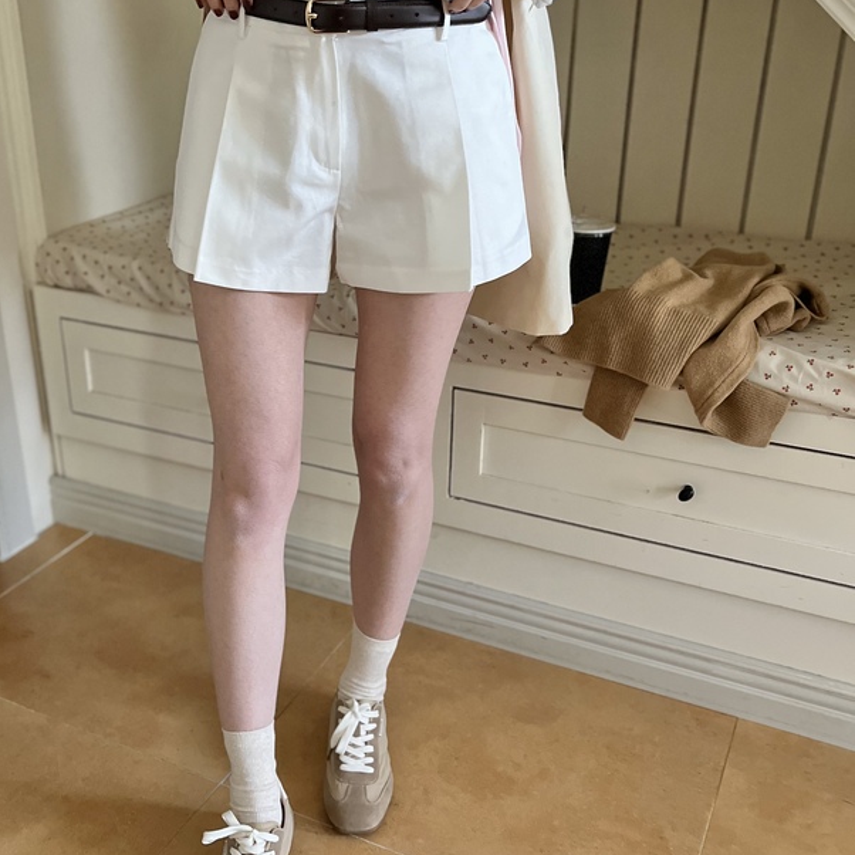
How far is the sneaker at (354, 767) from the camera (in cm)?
147.2
